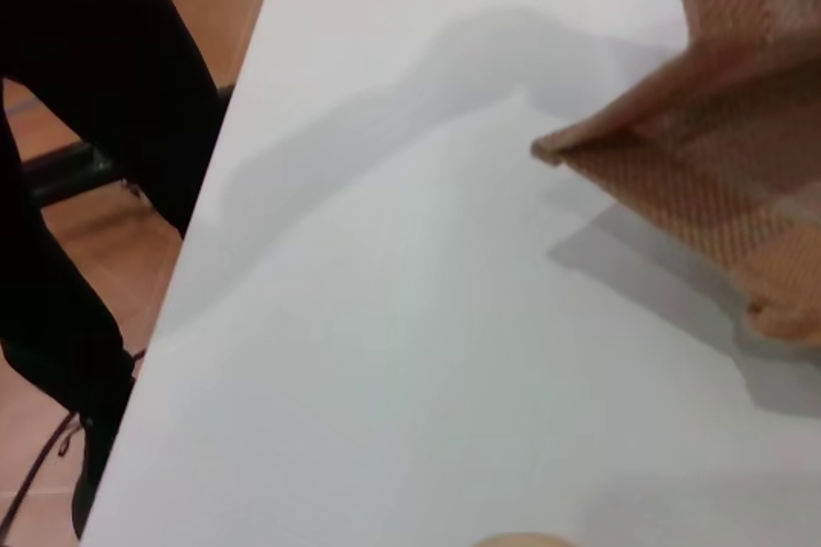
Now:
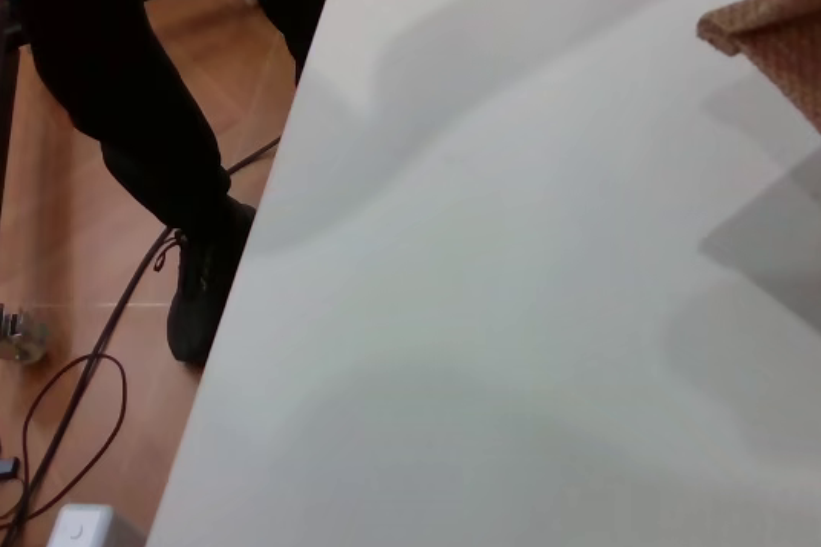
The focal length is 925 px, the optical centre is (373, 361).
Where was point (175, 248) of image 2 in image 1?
[80, 433]
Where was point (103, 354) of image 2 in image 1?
[2, 546]
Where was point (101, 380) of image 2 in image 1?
out of view
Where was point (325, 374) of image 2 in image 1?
[231, 440]
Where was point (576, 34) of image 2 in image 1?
[431, 156]
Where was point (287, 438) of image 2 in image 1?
[197, 499]
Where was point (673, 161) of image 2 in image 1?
[517, 243]
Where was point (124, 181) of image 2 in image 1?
[26, 367]
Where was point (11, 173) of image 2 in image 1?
out of view
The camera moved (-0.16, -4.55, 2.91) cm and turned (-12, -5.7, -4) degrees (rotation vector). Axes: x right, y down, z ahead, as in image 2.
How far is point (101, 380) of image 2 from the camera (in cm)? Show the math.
Match in image 1: out of view, so can't triangulate
Estimated depth ~ 128.6 cm
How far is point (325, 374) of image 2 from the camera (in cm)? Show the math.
Match in image 1: (231, 440)
Lens distortion: small
Corrected for the turn = (231, 440) rotated by (12, 5.7, 4) degrees = (326, 239)
Disparity in y = 239 - 374 = -135 px
Pixels from centre = 239 - 361 = -122 px
Depth = (focal length * move down - pixels from centre * move ahead) / disparity = (925 * (-4.55) - (-122) * 2.91) / (-135) = (-4208.75 - (-355.02)) / (-135) = -3853.73 / (-135) = 28.5 cm
